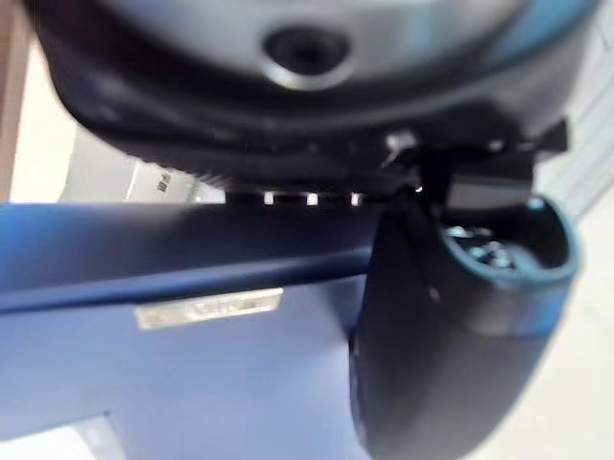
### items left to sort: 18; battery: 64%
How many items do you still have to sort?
18 items

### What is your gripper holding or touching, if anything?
Seemingly a flat blue object, like a folder

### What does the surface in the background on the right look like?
Pale, whitish and blurry

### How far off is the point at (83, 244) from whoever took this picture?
about 3in

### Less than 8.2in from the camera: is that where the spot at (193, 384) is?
yes

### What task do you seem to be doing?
Possibly handling a blue folder or binder

